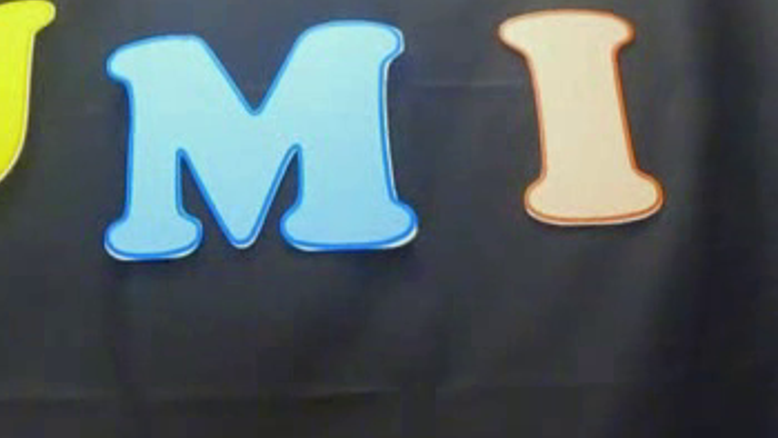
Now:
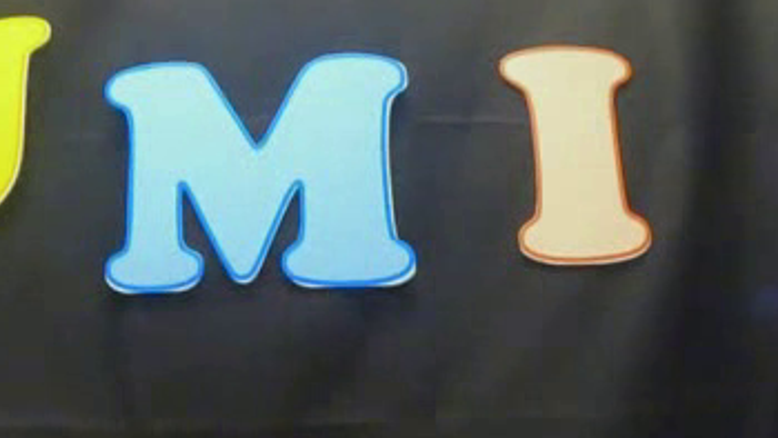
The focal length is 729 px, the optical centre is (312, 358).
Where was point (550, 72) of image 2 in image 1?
[549, 35]
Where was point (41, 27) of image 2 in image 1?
[46, 9]
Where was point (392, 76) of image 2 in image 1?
[388, 42]
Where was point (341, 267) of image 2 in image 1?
[340, 230]
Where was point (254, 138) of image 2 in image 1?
[252, 106]
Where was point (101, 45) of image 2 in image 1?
[103, 23]
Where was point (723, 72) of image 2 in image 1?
[727, 31]
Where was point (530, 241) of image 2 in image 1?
[536, 202]
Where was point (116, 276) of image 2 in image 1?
[116, 244]
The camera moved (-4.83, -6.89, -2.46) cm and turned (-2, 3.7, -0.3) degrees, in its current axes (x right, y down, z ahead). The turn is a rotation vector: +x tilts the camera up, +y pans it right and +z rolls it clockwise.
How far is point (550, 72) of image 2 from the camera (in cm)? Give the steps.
Match in image 1: (549, 35)
Lens distortion: too large to triangulate
Estimated depth ≈ 74.5 cm
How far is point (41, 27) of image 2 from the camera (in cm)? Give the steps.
Match in image 1: (46, 9)
Lens distortion: too large to triangulate
Estimated depth ≈ 74.2 cm
